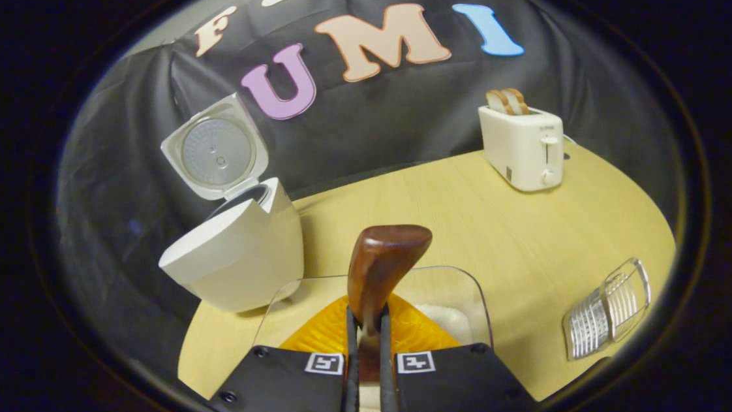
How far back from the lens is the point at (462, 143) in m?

0.643 metres

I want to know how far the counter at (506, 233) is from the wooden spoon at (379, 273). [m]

0.307 metres

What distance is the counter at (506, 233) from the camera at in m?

0.289 metres

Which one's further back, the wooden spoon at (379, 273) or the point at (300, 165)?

The point at (300, 165)

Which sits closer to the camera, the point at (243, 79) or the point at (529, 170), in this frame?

The point at (529, 170)

